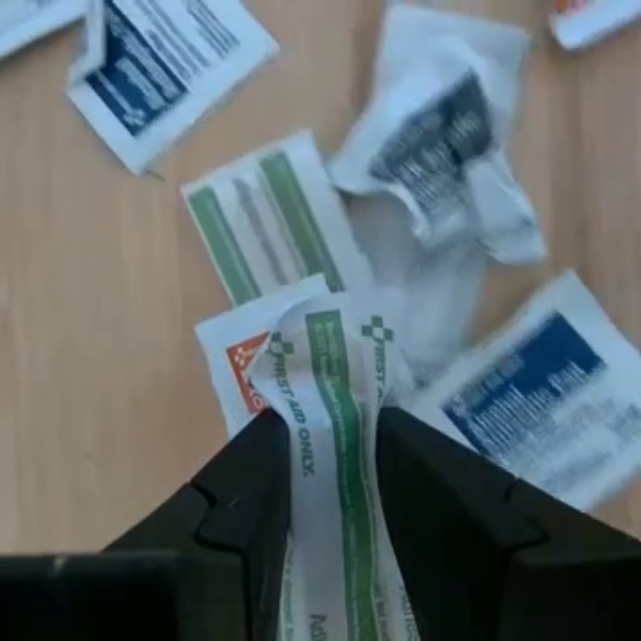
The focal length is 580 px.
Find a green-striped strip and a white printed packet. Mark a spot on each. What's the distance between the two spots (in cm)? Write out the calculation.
Green-striped strip: pixel (219, 237), depth ≈ 14.8 cm
White printed packet: pixel (551, 399), depth ≈ 13.8 cm
Offset across the image ≈ 9.0 cm
Depth offset = 14.8 - 13.8 = 1.0 cm
Straight-line distance = sqrt(offset across the image^2 + depth offset^2) = sqrt(9.0^2 + 1.0^2) = 9.1 cm
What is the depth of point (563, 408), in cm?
13.8
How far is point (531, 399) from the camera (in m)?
0.14
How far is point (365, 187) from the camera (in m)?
0.14
